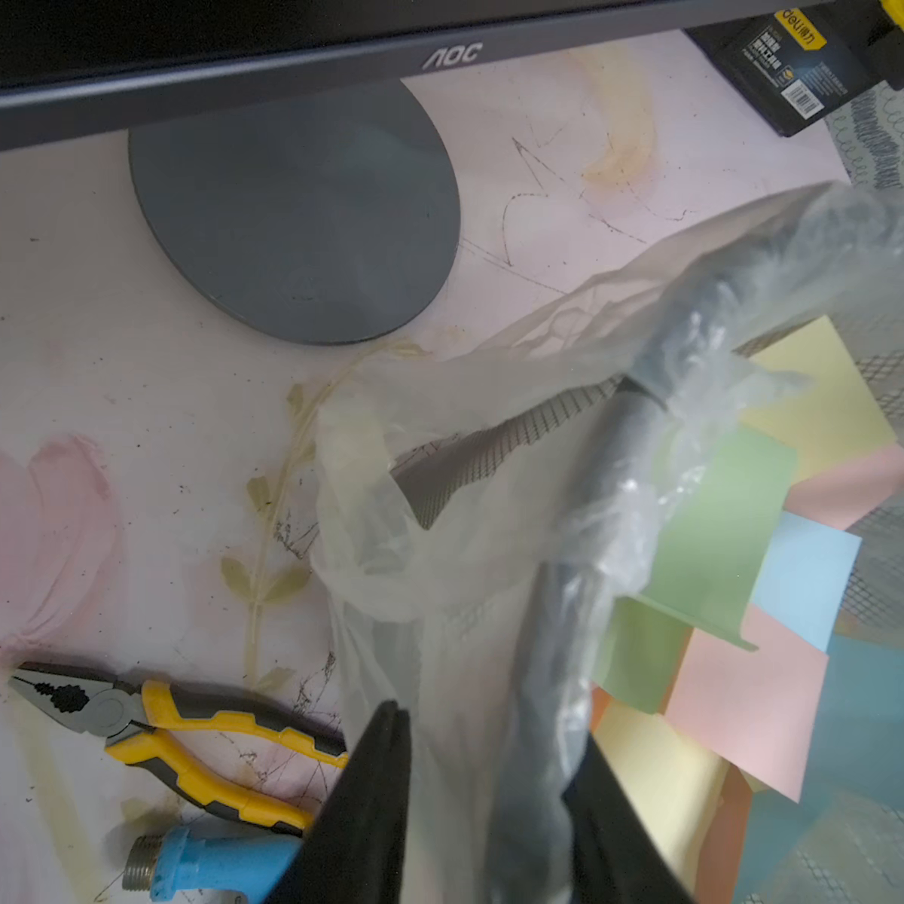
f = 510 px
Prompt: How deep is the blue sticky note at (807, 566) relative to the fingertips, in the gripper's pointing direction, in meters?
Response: 0.089 m

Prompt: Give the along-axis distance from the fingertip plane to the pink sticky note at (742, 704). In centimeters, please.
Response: 5.4 cm

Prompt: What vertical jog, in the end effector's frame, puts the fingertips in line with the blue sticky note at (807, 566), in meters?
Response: 0.038 m down

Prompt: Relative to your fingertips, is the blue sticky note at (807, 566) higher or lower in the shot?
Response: Higher

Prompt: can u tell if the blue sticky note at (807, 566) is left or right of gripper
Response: Right

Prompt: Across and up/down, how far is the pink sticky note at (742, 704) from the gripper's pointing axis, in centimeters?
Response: 9.1 cm to the right and 6.4 cm down

